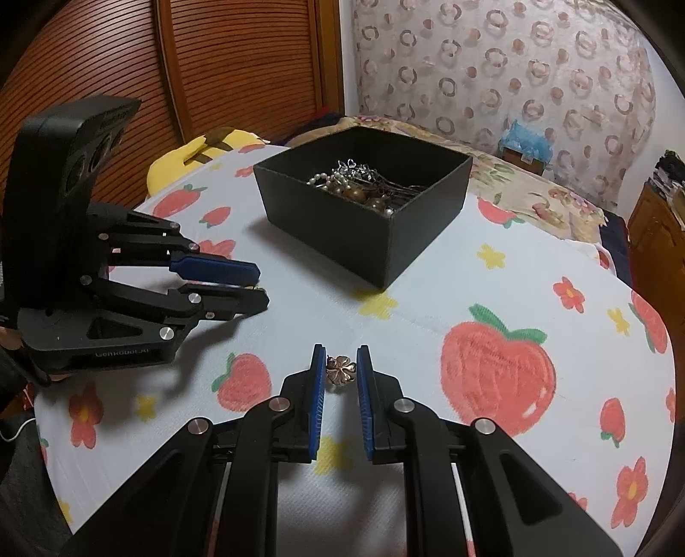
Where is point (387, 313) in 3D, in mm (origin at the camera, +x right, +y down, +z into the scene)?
(27, 15, 156)

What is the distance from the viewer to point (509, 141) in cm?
131.0

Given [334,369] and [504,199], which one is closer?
[334,369]

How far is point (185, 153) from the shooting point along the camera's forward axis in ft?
1.742

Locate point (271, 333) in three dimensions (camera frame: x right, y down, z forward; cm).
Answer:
(-4.2, 2.6, 15.3)

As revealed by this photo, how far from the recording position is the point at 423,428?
6.8cm

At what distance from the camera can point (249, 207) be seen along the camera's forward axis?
9.74 inches

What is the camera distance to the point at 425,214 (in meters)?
0.152

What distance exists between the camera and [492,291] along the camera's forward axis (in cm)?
16.1

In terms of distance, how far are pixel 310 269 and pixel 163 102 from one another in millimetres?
908

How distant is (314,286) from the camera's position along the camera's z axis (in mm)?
174

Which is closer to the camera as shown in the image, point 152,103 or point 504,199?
point 152,103

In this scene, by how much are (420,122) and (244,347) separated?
214.8 cm

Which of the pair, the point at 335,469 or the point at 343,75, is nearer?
the point at 335,469

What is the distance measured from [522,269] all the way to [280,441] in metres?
0.201

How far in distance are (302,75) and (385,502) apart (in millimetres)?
1362

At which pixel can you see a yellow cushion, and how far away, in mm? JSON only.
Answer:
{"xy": [193, 159], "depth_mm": 557}

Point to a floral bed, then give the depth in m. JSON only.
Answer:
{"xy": [535, 189], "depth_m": 0.809}

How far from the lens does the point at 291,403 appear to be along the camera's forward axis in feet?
0.263
